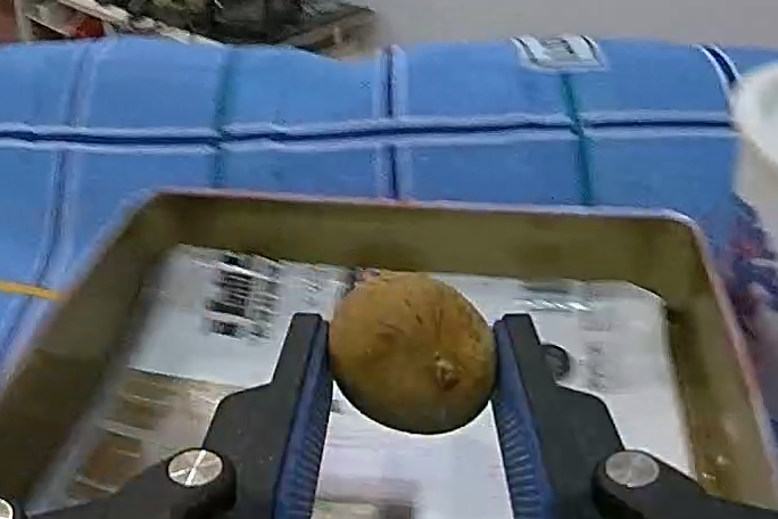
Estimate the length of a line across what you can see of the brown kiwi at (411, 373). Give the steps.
Actual size ~ 2.7 cm
Edge pixels: (408, 432), (418, 272)
Size in the image = sqrt((418 - 408)**2 + (432 - 272)**2) = 160 px
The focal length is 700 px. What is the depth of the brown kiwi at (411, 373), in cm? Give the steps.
Depth = focal length * actual size / size in the image = 700 * 2.7 / 160 = 11.8 cm
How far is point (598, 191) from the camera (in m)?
0.276
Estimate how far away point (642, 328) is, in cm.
23.9
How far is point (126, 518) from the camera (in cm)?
6.8
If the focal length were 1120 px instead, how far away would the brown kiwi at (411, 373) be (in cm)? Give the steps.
Depth = focal length * actual size / size in the image = 1120 * 2.7 / 160 = 18.9 cm
